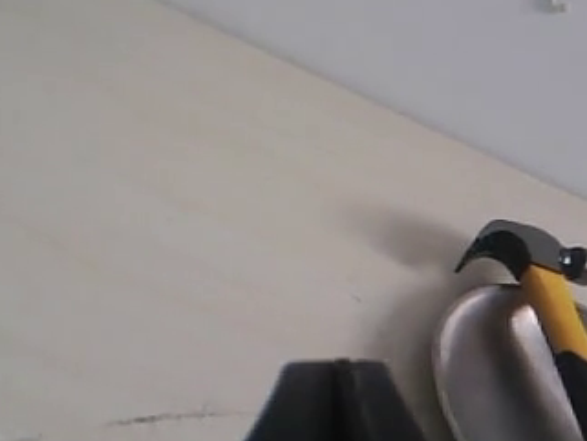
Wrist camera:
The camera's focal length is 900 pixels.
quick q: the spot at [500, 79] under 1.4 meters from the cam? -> yes
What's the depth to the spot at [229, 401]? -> 0.395 meters
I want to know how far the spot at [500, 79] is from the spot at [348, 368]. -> 0.567 meters
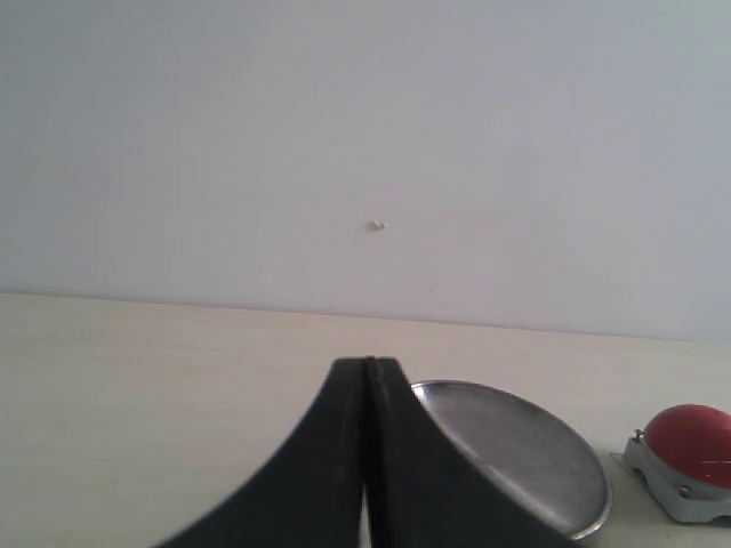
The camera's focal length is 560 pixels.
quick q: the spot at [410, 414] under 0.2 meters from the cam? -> yes
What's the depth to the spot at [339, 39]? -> 0.599 meters
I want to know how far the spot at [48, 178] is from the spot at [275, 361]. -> 0.315 meters
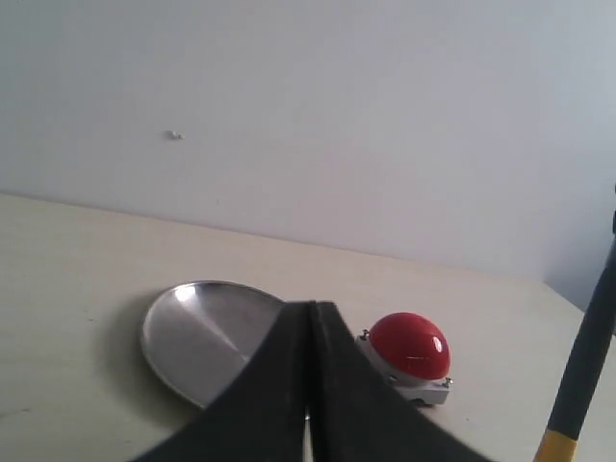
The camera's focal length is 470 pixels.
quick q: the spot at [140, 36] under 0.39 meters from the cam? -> no
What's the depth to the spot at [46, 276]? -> 0.475 meters
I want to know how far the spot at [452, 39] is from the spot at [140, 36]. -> 0.432 meters
